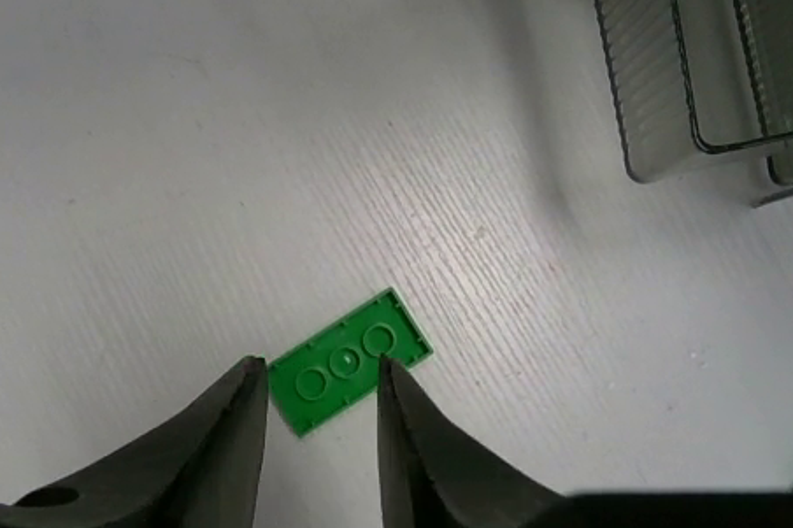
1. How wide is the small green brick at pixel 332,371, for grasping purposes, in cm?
3.2 cm
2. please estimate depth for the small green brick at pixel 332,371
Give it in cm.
27.9 cm
